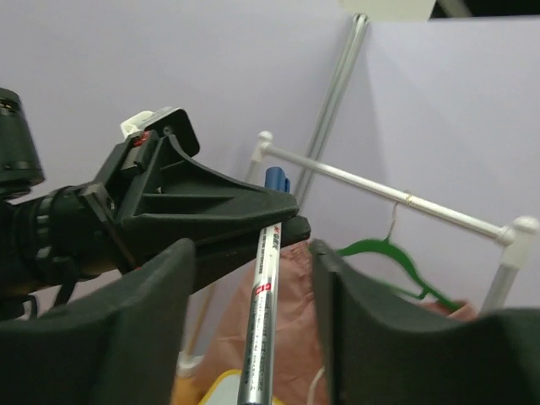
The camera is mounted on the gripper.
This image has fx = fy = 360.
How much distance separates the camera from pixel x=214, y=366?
67.5 cm
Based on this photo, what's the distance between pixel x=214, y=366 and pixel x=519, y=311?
71.6 cm
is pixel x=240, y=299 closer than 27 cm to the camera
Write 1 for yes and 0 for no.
0
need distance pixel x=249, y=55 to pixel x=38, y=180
60.7 cm
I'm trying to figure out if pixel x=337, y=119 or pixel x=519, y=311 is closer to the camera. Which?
Pixel x=519, y=311
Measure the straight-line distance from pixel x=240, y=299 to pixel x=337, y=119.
53.4 cm
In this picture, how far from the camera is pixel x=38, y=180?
22.9 cm
